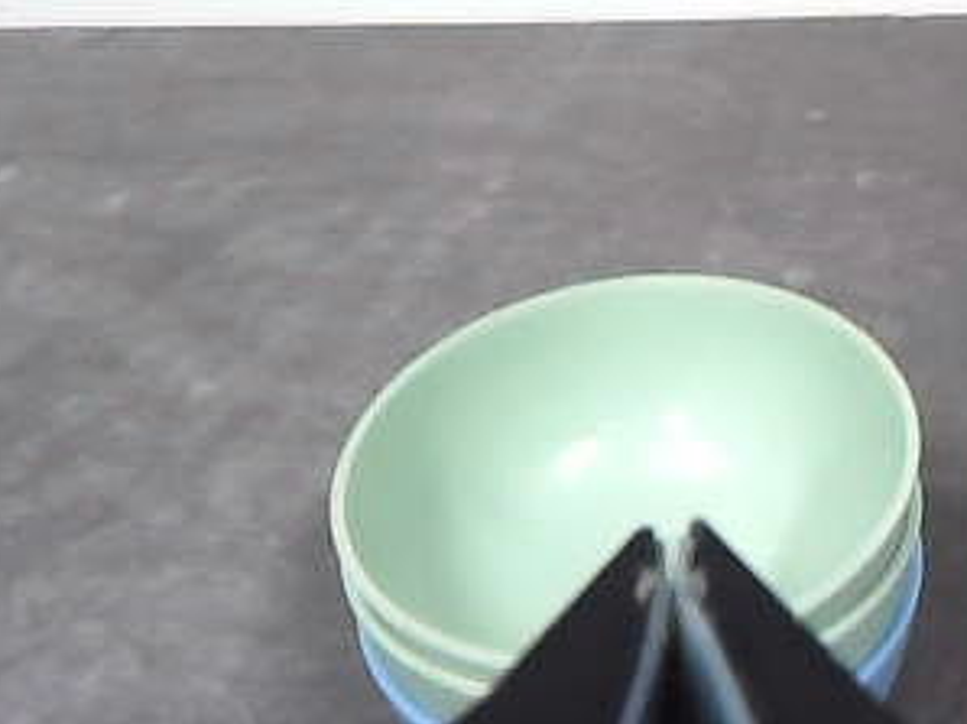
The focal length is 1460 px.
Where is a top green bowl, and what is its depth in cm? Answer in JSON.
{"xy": [621, 449], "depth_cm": 40.3}
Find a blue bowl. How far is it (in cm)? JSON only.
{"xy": [893, 637], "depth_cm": 32.0}
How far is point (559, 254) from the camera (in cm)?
59.2
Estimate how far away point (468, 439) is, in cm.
38.4
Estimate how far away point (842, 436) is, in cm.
36.2
